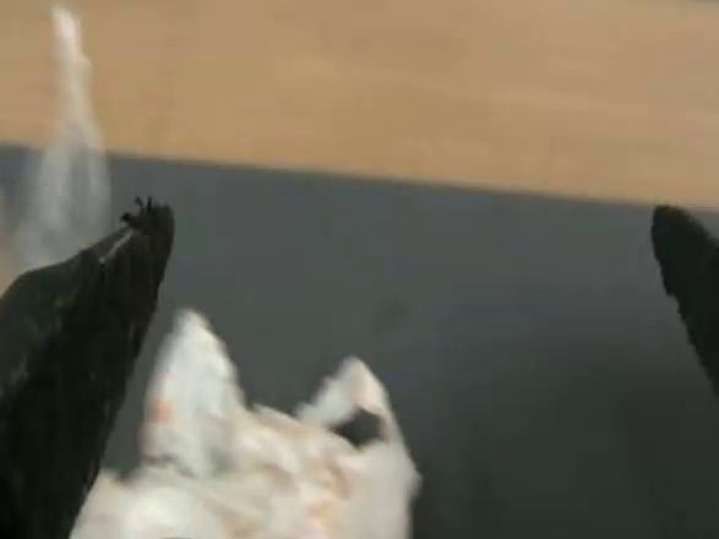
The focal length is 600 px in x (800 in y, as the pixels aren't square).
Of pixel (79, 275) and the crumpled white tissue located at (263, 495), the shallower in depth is pixel (79, 275).
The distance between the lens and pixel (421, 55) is 368 millimeters.
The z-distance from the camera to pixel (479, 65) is 370 millimeters.
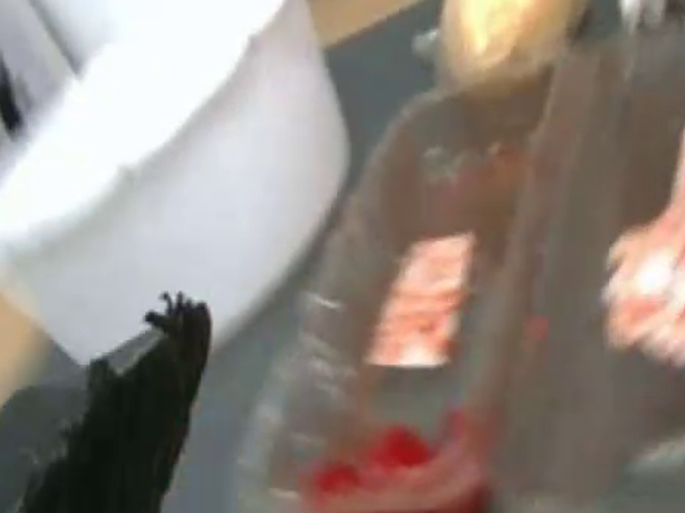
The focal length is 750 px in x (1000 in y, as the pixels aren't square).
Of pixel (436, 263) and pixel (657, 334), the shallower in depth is pixel (657, 334).
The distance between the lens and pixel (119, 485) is 104 millimeters.
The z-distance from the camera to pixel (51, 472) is 91 millimeters.
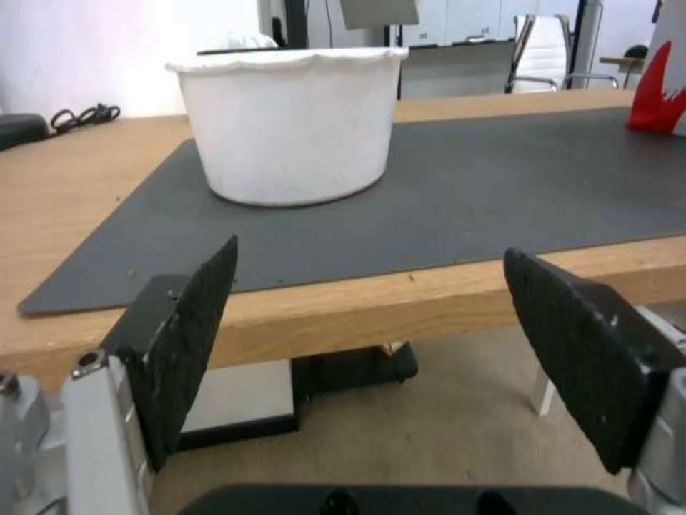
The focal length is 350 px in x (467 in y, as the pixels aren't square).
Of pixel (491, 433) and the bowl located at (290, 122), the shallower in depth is the bowl located at (290, 122).
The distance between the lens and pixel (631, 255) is 235 millimeters.
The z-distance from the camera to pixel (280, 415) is 1106 millimeters.
